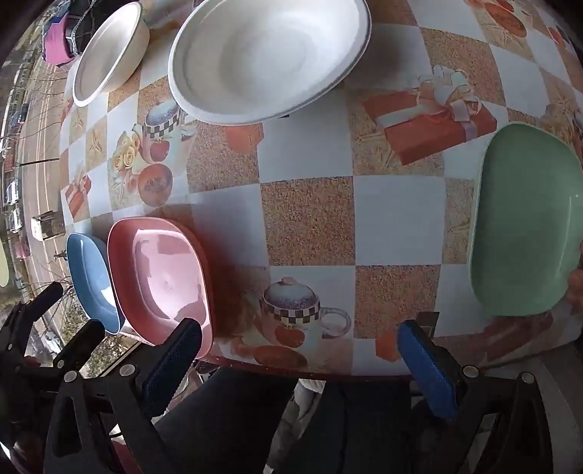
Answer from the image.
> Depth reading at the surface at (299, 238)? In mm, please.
147 millimetres
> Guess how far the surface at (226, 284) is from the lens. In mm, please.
173 millimetres
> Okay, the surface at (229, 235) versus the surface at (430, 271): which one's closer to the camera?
The surface at (430, 271)
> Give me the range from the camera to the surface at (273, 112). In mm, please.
114 millimetres
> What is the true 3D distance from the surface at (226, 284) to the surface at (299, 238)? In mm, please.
70 millimetres
